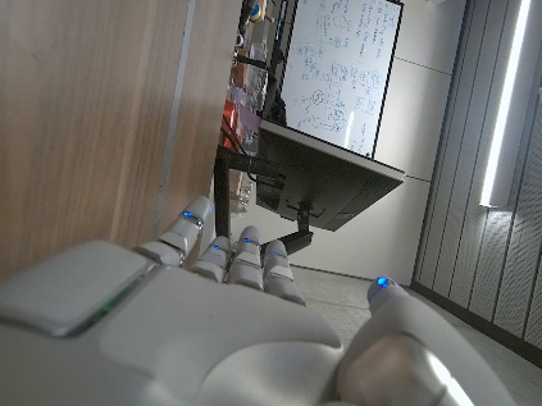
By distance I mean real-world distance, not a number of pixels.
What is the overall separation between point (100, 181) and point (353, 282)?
84.40 inches

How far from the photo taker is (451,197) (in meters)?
1.995

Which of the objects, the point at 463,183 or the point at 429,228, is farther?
the point at 429,228

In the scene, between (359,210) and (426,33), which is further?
(426,33)

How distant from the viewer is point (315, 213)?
99.8 centimetres

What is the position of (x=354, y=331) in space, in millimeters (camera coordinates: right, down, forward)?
(385, 544, 1240)

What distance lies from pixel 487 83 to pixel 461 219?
907mm

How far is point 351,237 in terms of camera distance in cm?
227.1

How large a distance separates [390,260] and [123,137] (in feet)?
7.832

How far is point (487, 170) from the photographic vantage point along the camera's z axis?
5.165 feet

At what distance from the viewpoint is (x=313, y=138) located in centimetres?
66.4

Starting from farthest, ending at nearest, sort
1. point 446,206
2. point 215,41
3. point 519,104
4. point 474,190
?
point 446,206 → point 474,190 → point 519,104 → point 215,41

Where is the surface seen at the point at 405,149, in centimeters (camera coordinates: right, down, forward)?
(113.3, -41.4, 227.4)

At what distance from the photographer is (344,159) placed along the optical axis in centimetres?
65.7

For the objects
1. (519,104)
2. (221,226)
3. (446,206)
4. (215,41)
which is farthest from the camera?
(446,206)

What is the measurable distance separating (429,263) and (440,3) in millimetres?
1981

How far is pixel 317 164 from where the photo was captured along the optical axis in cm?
71.5

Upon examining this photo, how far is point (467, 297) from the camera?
1.669 meters

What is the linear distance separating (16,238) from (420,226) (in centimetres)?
254.1

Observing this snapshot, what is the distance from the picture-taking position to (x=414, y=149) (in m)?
2.273

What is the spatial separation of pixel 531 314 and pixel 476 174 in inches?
35.24

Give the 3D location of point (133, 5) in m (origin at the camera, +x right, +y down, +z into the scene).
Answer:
(-0.086, -0.117, 0.199)

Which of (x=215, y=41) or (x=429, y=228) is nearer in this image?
(x=215, y=41)
